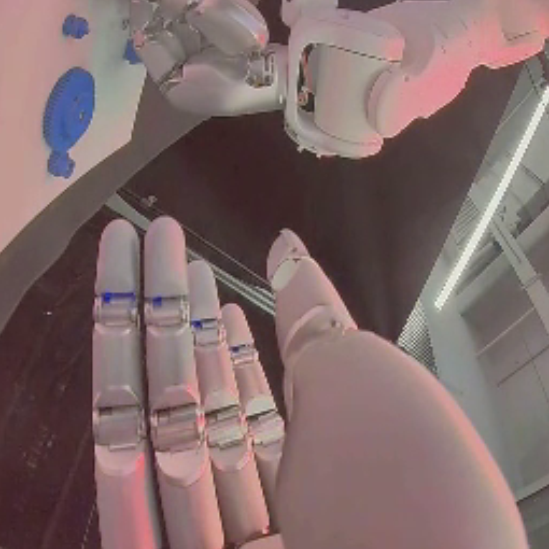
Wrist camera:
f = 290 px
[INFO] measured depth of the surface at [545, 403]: 169 cm
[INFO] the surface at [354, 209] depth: 125 cm
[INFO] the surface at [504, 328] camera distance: 228 cm
